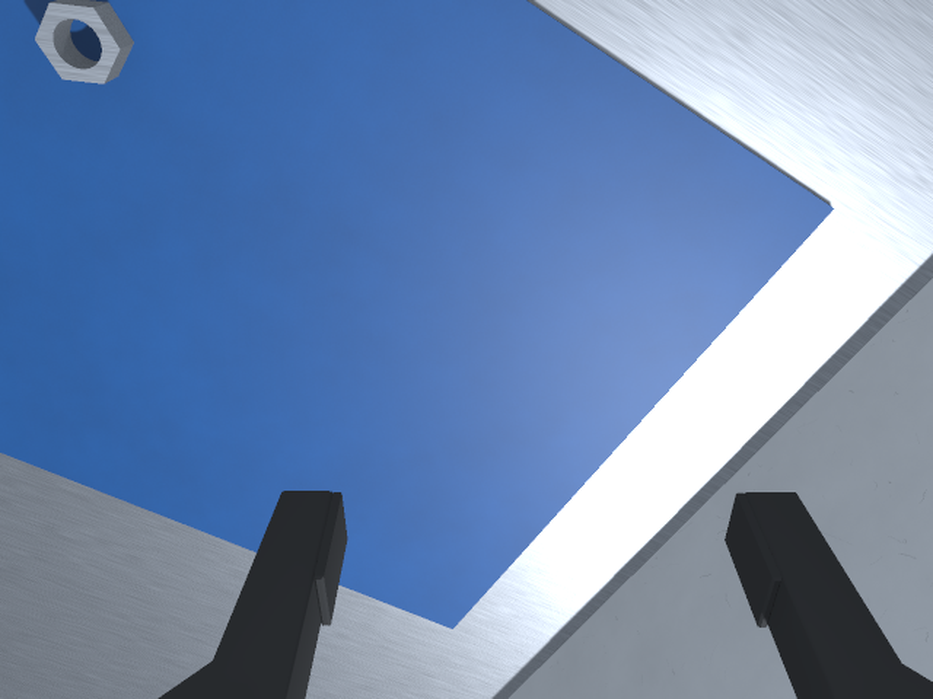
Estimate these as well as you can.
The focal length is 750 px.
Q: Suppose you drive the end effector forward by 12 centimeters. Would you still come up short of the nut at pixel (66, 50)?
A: yep
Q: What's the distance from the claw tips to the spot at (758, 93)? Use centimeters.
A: 23.4
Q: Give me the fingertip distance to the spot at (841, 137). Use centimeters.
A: 25.2
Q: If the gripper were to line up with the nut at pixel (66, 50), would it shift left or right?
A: left
